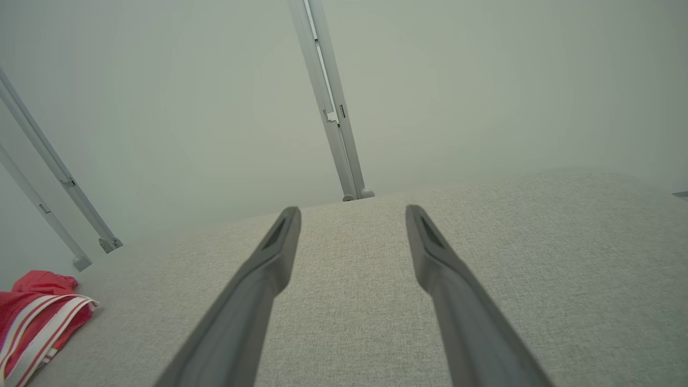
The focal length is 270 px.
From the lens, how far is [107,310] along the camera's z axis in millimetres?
379

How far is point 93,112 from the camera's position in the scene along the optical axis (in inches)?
31.62

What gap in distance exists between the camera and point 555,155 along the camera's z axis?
70.4 centimetres

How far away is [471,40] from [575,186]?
0.422 meters

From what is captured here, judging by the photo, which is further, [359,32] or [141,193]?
[141,193]

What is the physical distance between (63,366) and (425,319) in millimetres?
438

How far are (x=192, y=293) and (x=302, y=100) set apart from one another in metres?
0.539

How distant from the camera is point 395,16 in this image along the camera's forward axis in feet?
2.012

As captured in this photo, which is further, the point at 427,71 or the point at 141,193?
the point at 141,193

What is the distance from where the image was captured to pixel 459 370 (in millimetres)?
61

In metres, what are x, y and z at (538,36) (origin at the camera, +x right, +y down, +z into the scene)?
(0.445, -0.361, 0.590)

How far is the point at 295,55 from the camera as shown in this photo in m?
0.669

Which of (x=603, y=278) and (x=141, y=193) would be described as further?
(x=141, y=193)

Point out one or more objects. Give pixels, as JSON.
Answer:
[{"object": "garment", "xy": [37, 308]}]

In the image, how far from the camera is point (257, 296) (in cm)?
7.2

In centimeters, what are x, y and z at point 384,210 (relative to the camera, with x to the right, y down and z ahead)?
(6.6, 2.9, 44.0)

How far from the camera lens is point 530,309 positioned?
228mm

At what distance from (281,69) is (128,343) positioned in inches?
25.19
